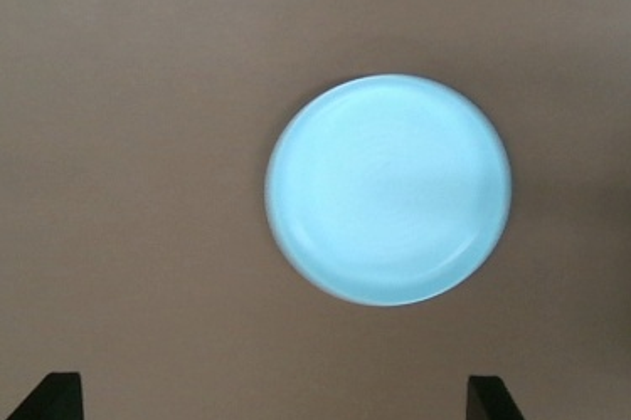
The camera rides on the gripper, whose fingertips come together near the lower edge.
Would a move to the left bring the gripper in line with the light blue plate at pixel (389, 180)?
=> Nope
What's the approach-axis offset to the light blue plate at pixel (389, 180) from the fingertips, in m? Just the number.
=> 0.358
